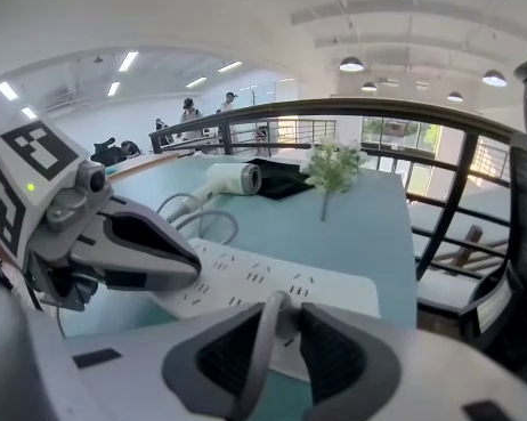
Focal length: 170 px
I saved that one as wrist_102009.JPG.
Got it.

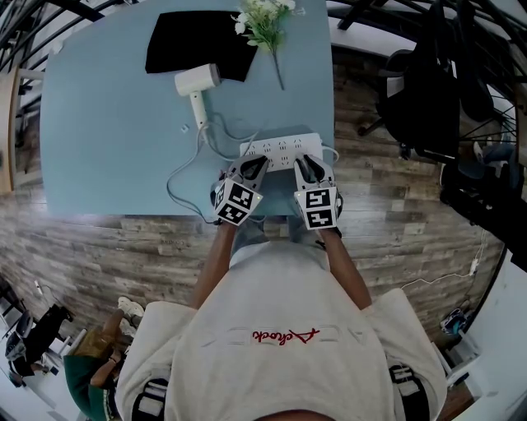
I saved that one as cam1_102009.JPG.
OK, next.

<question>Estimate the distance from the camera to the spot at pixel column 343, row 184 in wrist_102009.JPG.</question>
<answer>approximately 390 mm</answer>
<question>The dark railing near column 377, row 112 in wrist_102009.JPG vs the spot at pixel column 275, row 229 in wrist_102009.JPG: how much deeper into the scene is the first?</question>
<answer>approximately 303 mm</answer>
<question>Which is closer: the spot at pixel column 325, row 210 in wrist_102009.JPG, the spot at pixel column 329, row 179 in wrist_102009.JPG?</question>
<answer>the spot at pixel column 325, row 210 in wrist_102009.JPG</answer>
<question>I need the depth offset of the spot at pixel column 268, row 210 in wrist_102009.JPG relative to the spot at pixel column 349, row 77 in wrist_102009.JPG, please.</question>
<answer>approximately -4085 mm</answer>
